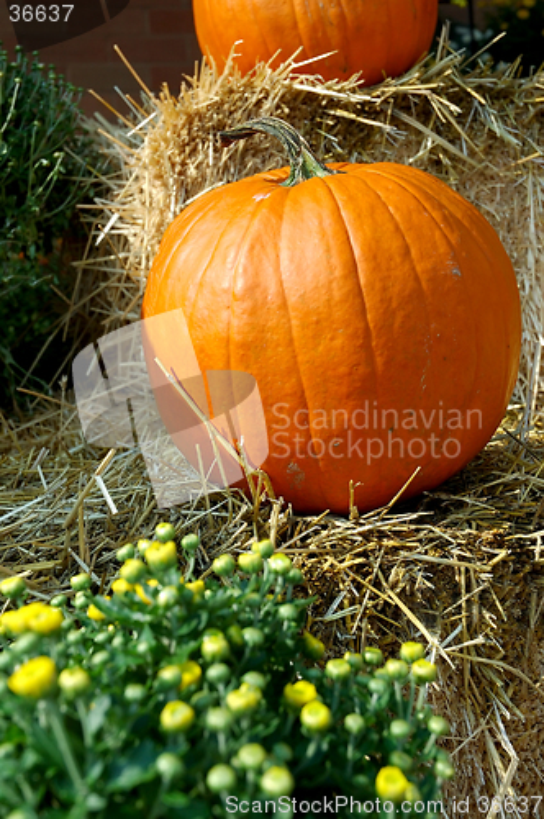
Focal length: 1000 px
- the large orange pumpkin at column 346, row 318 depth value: 87.0 centimeters
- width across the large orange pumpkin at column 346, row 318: 32.9 centimeters
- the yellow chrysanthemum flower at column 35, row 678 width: 2.7 centimeters
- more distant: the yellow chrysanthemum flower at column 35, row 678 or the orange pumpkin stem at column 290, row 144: the orange pumpkin stem
